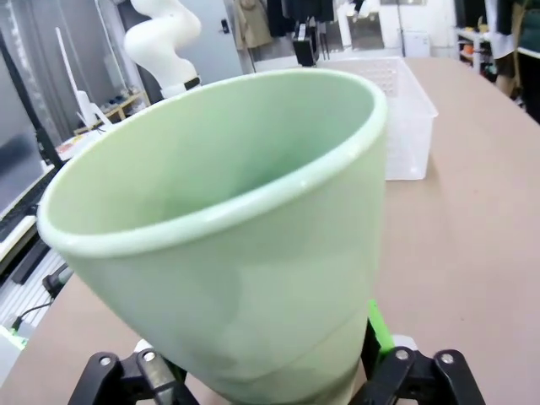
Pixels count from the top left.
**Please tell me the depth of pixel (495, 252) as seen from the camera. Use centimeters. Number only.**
19.5

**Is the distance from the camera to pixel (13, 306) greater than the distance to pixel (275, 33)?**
no

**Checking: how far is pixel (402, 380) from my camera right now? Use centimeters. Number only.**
7.5

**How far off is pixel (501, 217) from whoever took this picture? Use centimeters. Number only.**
22.0

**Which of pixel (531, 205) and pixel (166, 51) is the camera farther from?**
pixel (166, 51)

